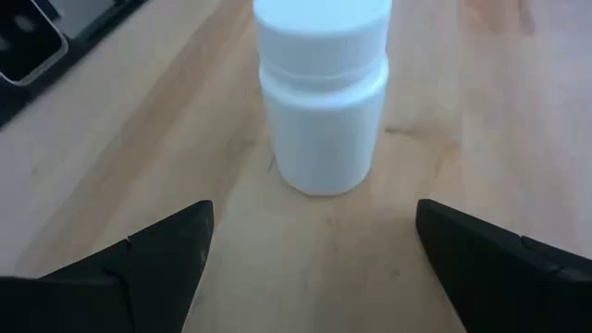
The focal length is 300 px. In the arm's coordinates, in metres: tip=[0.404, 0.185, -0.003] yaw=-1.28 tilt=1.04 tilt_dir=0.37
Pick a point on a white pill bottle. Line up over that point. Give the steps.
White pill bottle: at (321, 36)
Spot straight below the gripper: (324, 223)
Error right in the image ≈ 0.004 m
Error up in the image ≈ 0.009 m
Image right, in the arm's axes = (cos(yaw), sin(yaw)) = (cos(-1.28), sin(-1.28)) = (0.287, -0.958)
Image up, in the arm's axes = (-sin(yaw), cos(yaw)) = (0.958, 0.287)
Move = error right × image right + error up × image up = 0.004 × (0.287, -0.958) + 0.009 × (0.958, 0.287) = (0.010, -0.001) m
Goal = tip + move = (0.404, 0.185) + (0.010, -0.001) = (0.414, 0.184) m
Distance to move = √(0.010² + (-0.001)²) = 0.010 m
Lined up to begin with (within 0.02 m)? 0.010 < 0.02, so yes
